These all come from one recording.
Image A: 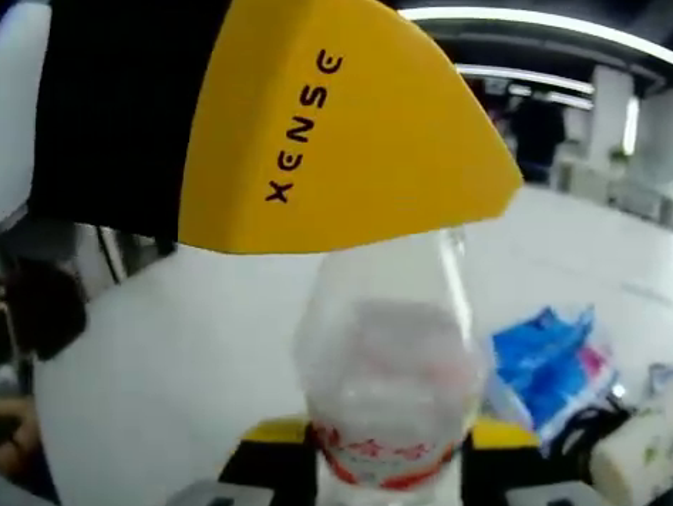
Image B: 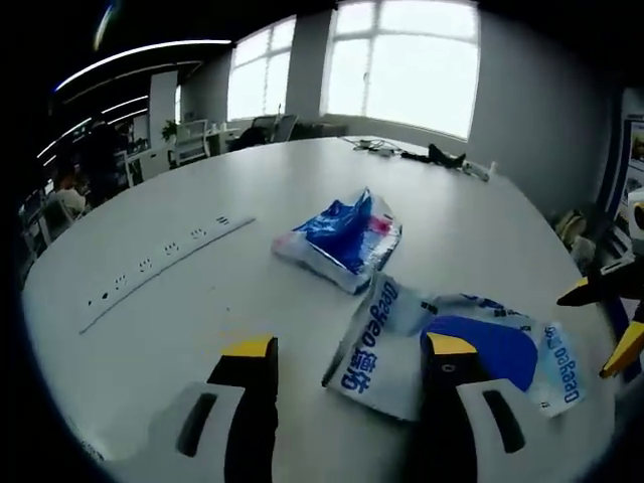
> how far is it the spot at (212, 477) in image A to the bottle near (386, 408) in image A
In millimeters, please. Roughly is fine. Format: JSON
{"estimate_mm": 151}
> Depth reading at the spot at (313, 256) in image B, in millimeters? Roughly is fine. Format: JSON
{"estimate_mm": 172}
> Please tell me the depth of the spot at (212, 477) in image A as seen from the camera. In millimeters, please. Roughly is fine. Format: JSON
{"estimate_mm": 138}
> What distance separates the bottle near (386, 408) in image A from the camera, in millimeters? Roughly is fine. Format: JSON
{"estimate_mm": 69}
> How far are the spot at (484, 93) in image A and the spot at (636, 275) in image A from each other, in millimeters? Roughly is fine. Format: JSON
{"estimate_mm": 3048}
